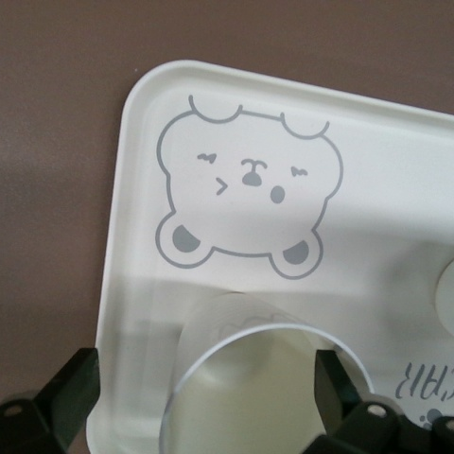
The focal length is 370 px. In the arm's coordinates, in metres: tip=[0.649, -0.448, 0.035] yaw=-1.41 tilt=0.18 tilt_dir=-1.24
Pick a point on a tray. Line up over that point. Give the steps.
Tray: pixel (326, 203)
Going straight down, the gripper lands at: (199, 339)
Offset right in the picture ≈ 0.075 m
Offset up in the picture ≈ 0.073 m
Picture right, in the arm's axes = (cos(yaw), sin(yaw)) = (cos(-1.41), sin(-1.41)) = (0.160, -0.987)
Picture up, in the arm's axes = (-sin(yaw), cos(yaw)) = (0.987, 0.160)
Move = offset right * picture right + offset up * picture up = 0.075 * (0.160, -0.987) + 0.073 * (0.987, 0.160) = (0.084, -0.062) m
Goal = tip + move = (0.649, -0.448) + (0.084, -0.062) = (0.733, -0.510) m
Distance to move = sqrt(0.084^2 + (-0.062)^2) = 0.104 m
Lined up before the move (within 0.02 m)? 0.104 >= 0.02, so no
